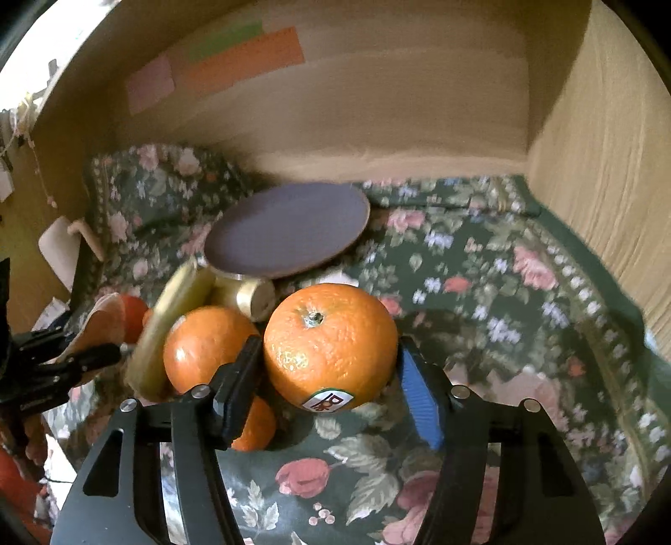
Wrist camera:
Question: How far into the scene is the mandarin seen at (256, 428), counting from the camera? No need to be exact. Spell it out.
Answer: eleven centimetres

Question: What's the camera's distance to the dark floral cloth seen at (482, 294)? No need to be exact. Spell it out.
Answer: eighteen centimetres

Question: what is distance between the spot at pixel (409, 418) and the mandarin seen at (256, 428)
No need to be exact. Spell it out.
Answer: eight centimetres

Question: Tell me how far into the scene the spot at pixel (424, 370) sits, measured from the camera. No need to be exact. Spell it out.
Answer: eight centimetres

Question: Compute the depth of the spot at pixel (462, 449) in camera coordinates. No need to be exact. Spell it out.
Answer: five centimetres

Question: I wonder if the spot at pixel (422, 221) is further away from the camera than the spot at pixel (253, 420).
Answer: yes

